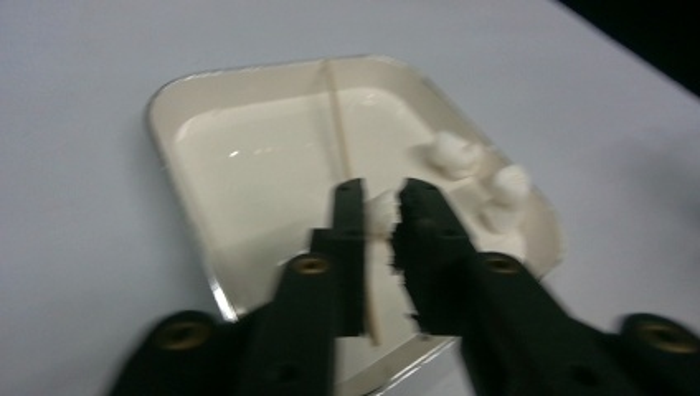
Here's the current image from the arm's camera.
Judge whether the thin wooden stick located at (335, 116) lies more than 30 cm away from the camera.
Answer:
No
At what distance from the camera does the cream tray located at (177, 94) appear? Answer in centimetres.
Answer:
15.8 cm
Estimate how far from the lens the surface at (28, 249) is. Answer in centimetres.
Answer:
11.9 cm
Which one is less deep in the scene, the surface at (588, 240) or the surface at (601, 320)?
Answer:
The surface at (601, 320)
